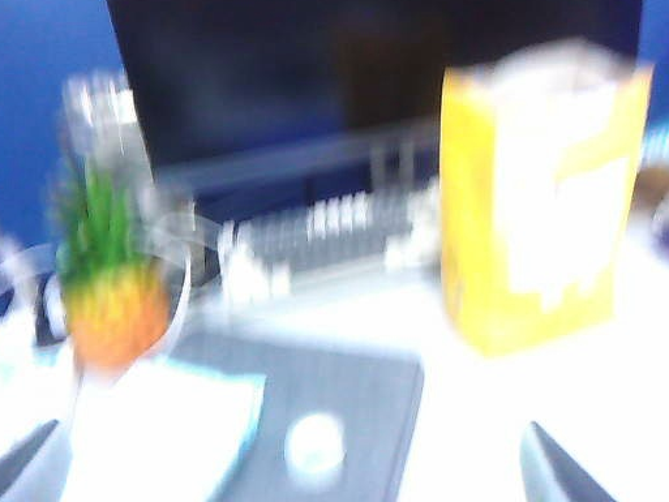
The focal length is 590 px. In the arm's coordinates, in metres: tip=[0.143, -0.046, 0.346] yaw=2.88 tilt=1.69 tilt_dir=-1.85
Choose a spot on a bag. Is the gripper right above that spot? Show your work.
Bag: at (540, 202)
Spot straight below the gripper: below the image
Gap right in the image ~ 0.146 m
Gap up in the image ~ 0.381 m
Image right, in the arm's axes = (cos(yaw), sin(yaw)) = (cos(2.88), sin(2.88)) = (-0.966, 0.259)
Image up, in the arm's axes = (-sin(yaw), cos(yaw)) = (-0.259, -0.966)
Move = gap right * image right + gap up * image up = 0.146 * (-0.966, 0.259) + 0.381 * (-0.259, -0.966) = (-0.240, -0.330) m
New position = tip + move = (0.143, -0.046) + (-0.240, -0.330) = (-0.097, -0.376) m
Length of the move = sqrt((-0.240)**2 + (-0.330)**2) = 0.408 m
Lined up (within 0.02 m)? 0.408 >= 0.02, so no
